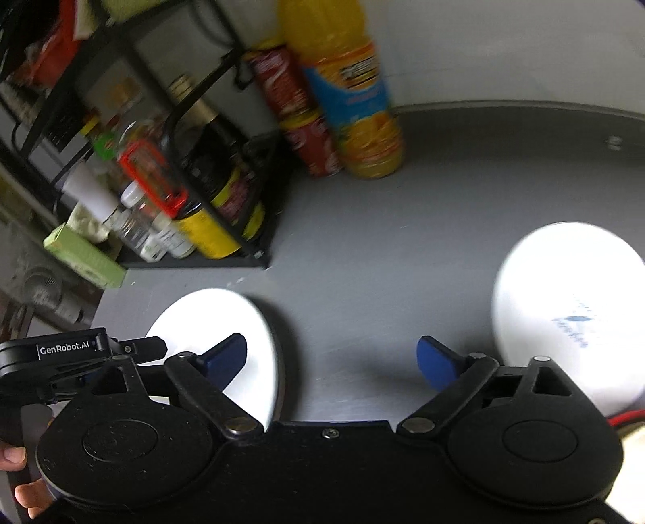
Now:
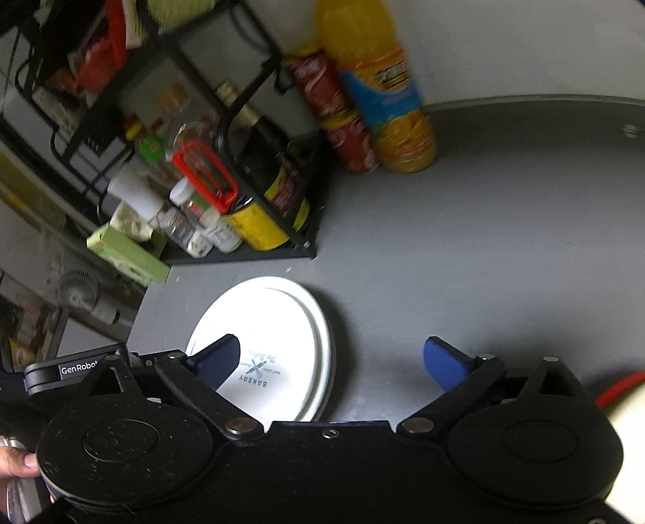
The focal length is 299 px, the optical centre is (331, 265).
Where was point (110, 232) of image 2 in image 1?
[65, 233]
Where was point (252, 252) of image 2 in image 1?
[204, 260]
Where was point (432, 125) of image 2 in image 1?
[401, 127]
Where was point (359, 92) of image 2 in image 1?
[321, 89]
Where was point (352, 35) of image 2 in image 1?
[316, 27]
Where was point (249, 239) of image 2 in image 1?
[199, 246]
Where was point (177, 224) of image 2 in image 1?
[130, 227]
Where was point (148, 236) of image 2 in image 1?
[104, 237]
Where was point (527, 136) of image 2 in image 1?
[504, 143]
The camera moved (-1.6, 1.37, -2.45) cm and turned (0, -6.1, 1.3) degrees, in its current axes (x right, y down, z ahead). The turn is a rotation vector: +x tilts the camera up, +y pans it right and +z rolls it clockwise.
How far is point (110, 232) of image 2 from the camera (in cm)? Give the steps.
Same point in image 1: (65, 233)
Lens distortion: too large to triangulate
Depth ≈ 41.3 cm
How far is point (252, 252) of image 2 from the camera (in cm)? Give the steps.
Same point in image 1: (204, 260)
Lens distortion: too large to triangulate
Depth ≈ 40.1 cm
